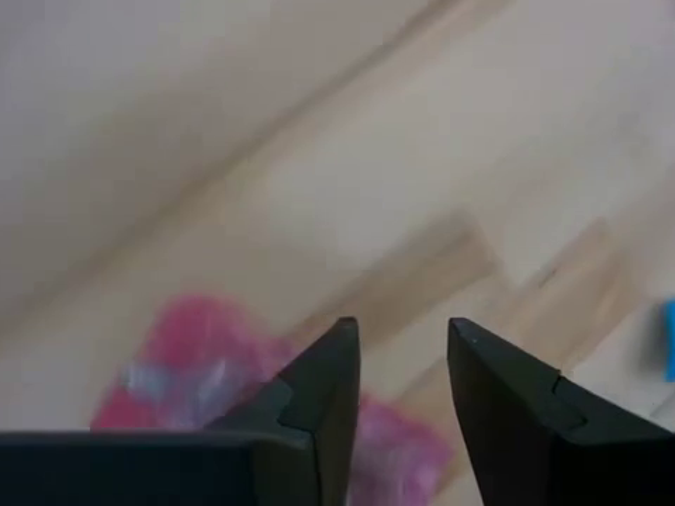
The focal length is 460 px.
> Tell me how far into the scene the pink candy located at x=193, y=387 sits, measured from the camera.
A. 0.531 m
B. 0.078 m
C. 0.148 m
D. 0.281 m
C
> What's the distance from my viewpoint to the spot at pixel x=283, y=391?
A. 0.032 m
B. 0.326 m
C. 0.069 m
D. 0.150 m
C
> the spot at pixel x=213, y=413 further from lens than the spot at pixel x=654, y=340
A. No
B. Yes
A
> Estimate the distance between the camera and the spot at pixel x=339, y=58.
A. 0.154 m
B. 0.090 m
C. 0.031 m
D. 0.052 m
A
